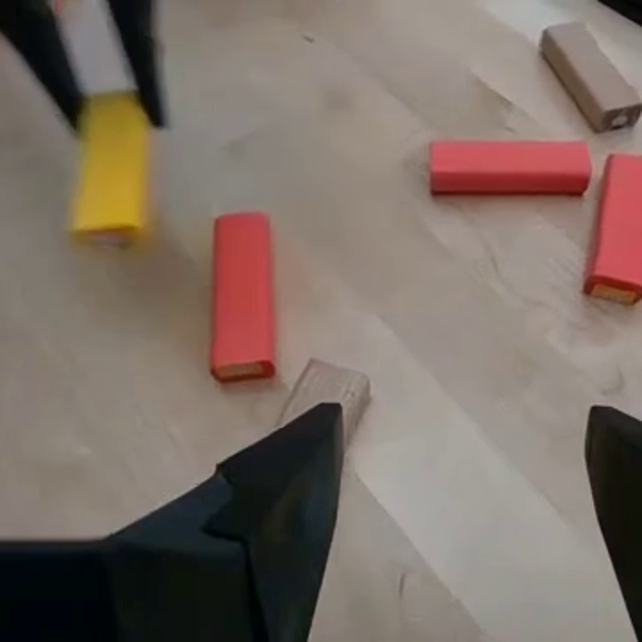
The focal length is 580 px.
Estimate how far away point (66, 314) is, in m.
0.25
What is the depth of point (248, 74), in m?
0.33
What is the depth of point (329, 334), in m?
0.24
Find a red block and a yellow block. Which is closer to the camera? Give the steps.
Red block: pixel (475, 166), depth ≈ 27.0 cm
Yellow block: pixel (109, 207), depth ≈ 20.8 cm
Compare the depths: 20.8 < 27.0
Answer: yellow block
